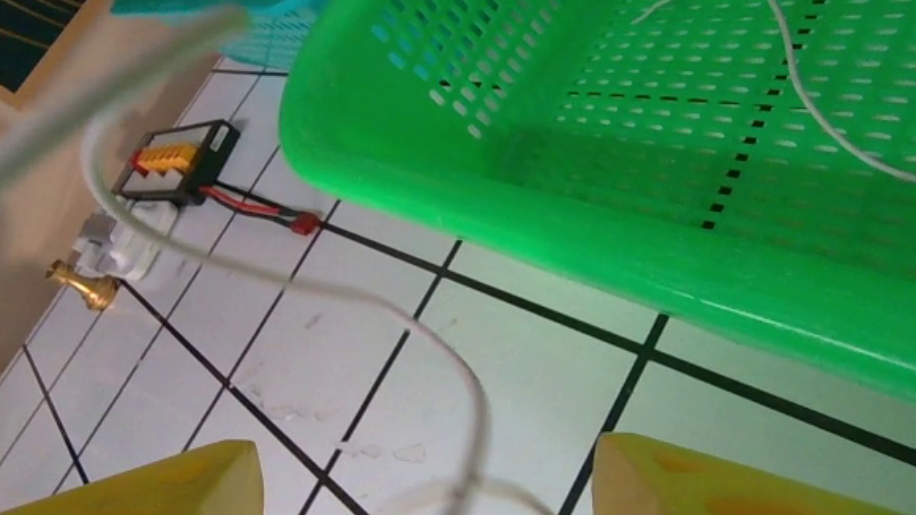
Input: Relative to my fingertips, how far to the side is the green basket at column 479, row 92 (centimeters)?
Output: Something like 2.7 centimeters right.
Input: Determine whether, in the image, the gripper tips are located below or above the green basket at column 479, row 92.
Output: The gripper tips appear below the green basket at column 479, row 92 in the image.
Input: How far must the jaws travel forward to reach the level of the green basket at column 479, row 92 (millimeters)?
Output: Around 206 millimeters to go.
